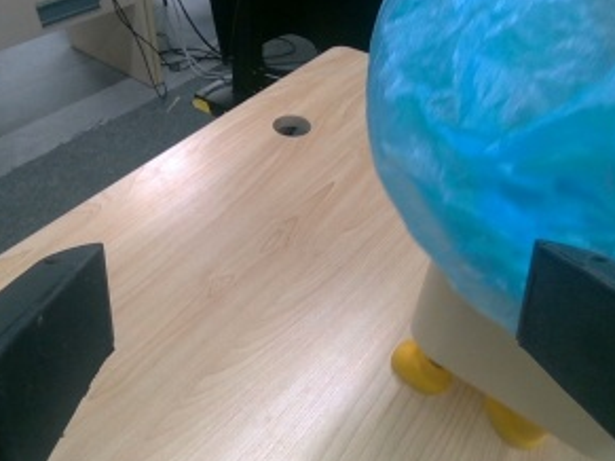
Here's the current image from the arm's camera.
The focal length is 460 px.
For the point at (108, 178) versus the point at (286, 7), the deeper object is the point at (286, 7).
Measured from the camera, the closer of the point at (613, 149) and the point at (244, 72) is the point at (613, 149).
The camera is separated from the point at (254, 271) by 42 centimetres.
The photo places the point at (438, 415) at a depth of 34 centimetres.
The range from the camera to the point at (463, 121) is 12 centimetres.
